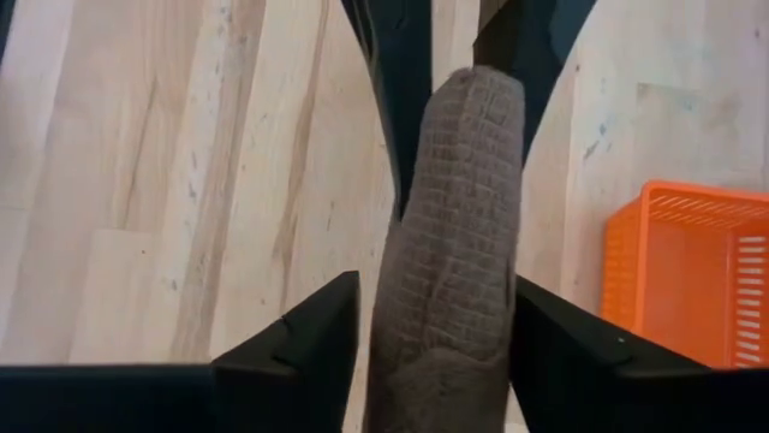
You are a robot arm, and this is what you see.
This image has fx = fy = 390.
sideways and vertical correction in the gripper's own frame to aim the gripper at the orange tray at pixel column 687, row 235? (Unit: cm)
20.0 centimetres to the right, 4.8 centimetres down
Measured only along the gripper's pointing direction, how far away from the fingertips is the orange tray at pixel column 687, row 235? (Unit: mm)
152 millimetres
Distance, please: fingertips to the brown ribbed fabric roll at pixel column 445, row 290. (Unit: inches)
1.3 inches
